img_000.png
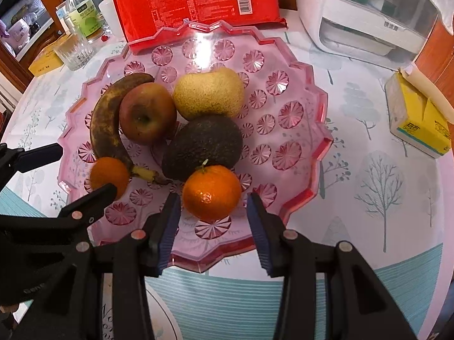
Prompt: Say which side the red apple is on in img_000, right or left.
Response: Left.

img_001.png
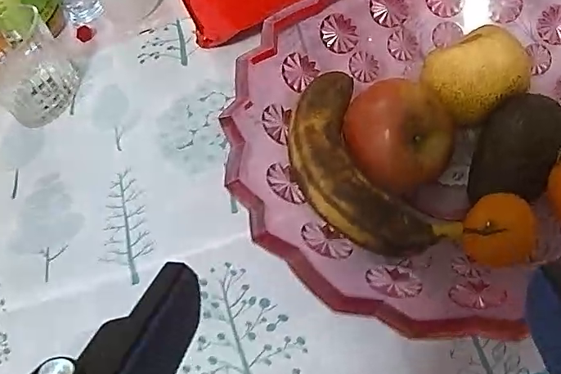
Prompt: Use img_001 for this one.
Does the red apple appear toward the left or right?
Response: Right.

